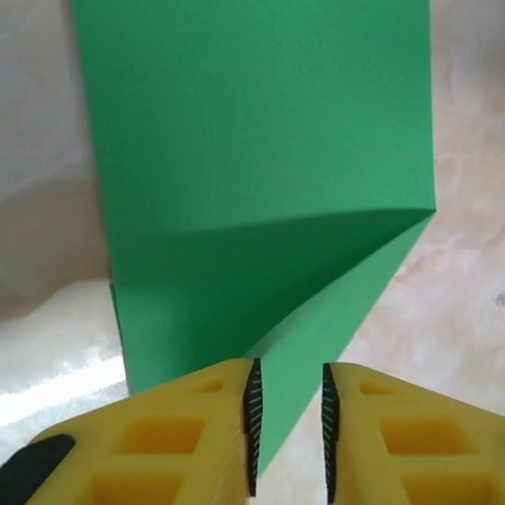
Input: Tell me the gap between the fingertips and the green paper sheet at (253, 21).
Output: ~8.3 centimeters.
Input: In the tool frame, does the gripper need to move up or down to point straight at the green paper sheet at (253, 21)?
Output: Up.
